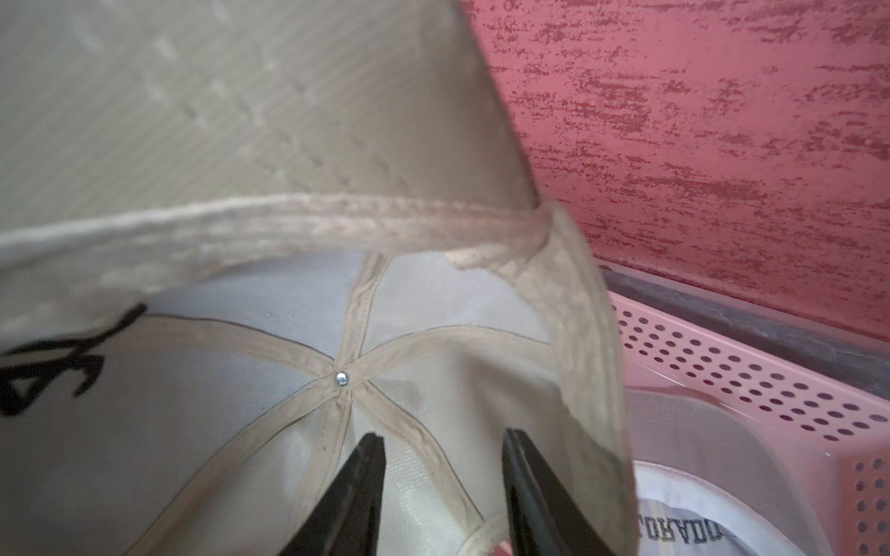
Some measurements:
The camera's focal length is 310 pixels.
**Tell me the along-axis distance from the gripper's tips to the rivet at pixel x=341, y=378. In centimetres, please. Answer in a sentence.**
Only counting the approach direction, the rivet at pixel x=341, y=378 is forward of the fingertip plane by 9.8 cm.

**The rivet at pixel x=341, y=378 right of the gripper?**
no

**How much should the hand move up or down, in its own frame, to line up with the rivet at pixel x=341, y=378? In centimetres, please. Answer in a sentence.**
For the arm to point straight at the rivet at pixel x=341, y=378, its up/down shift in the gripper's frame is 6.9 cm down.

